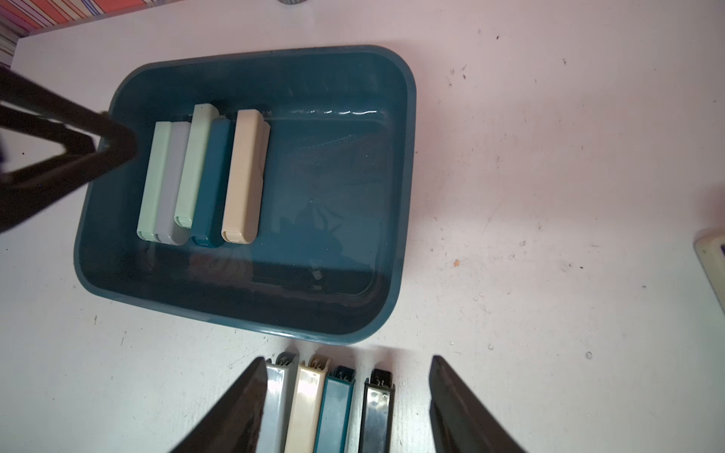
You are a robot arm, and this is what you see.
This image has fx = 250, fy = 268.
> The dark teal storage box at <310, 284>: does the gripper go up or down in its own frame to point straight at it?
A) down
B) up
A
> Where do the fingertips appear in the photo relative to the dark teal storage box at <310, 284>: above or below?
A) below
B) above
A
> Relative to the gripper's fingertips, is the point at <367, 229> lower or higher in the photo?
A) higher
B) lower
A
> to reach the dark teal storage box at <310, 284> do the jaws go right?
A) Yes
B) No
B
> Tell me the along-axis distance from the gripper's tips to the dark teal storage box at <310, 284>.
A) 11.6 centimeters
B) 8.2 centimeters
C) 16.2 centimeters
C
